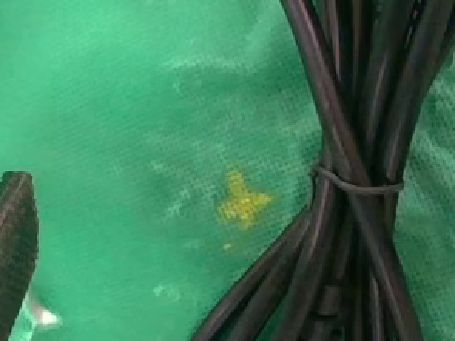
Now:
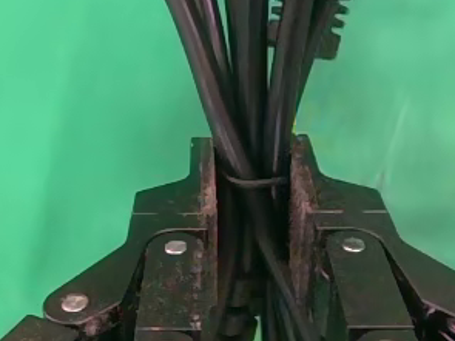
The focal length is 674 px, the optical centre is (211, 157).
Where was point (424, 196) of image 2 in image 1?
hidden
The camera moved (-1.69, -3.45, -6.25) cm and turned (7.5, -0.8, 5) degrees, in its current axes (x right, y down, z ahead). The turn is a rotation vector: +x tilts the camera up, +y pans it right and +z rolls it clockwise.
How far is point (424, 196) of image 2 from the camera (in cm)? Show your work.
Match in image 1: hidden, so can't triangulate
Depth: about 23.0 cm
